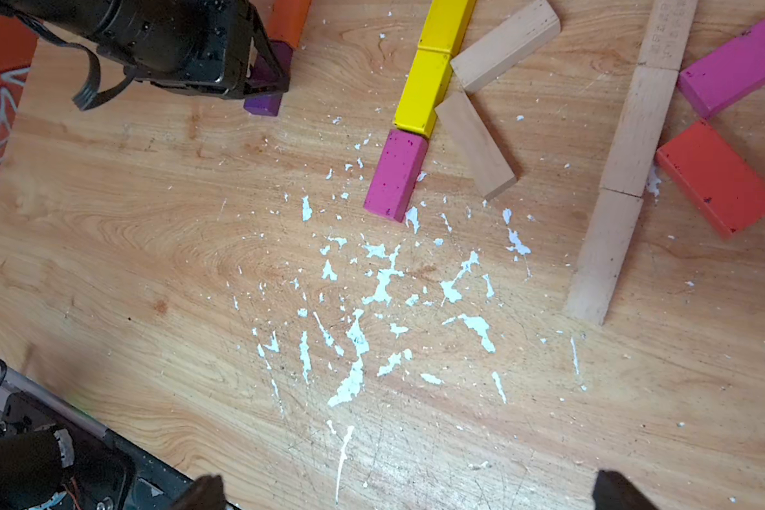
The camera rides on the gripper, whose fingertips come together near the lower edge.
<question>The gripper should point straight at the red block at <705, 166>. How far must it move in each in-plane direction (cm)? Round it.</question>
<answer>right 17 and up 2</answer>
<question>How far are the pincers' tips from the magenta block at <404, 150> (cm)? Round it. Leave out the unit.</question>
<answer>26</answer>
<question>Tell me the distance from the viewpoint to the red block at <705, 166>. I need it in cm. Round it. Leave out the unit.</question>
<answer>25</answer>
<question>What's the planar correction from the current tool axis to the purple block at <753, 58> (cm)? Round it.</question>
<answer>right 19 and up 7</answer>
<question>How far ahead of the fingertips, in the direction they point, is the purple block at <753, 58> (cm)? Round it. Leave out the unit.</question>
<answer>21</answer>
